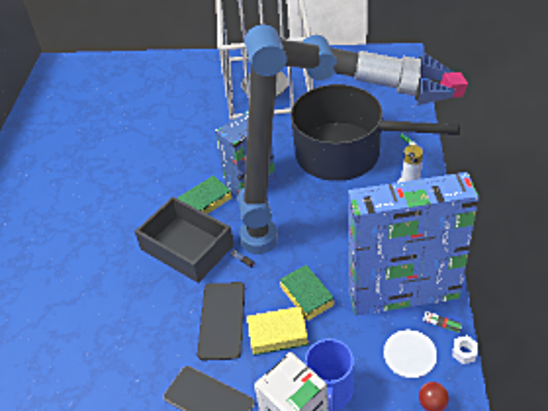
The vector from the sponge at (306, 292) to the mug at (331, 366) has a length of 0.15 m.
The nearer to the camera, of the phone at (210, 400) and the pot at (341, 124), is the phone.
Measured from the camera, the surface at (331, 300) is 1.26 m away.
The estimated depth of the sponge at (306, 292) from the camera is 1.26 m.
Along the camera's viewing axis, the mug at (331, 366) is 1.18 m out.
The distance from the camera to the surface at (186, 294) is 1.32 m.
